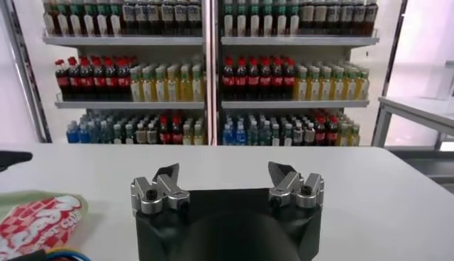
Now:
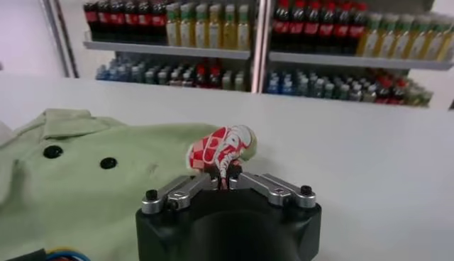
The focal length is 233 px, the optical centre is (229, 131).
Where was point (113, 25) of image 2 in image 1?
[83, 88]
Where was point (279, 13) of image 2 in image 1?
[226, 70]
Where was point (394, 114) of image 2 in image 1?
[276, 155]
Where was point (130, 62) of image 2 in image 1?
[99, 116]
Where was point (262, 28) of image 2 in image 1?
[210, 82]
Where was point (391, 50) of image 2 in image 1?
[319, 93]
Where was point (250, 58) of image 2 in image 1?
[204, 107]
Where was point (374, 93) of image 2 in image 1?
[313, 129]
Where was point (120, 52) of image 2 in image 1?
[90, 109]
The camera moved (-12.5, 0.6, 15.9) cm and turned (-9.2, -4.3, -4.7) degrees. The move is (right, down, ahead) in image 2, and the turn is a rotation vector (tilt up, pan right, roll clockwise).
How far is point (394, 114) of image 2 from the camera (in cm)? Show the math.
Same point in image 1: (276, 155)
Lens distortion: small
Without the rotation = (276, 155) rotated by (9.2, 4.3, 4.7) degrees = (294, 122)
Shift in x = 294 - 394 = -100 px
Pixels from centre = 294 - 229 = 65 px
Depth = (focal length * move right - pixels from centre * move ahead) / shift = (233 * (-12.5) - 65 * 15.9) / (-100) = (-2912.5 - 1033.5) / (-100) = -3946 / (-100) = 39.5 cm
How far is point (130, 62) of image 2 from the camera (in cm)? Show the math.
Same point in image 1: (99, 116)
Lens distortion: small
Without the rotation = (99, 116) rotated by (9.2, 4.3, 4.7) degrees = (121, 69)
Shift in x = 121 - 130 = -9 px, too small to triangulate
Depth ~ 143.4 cm
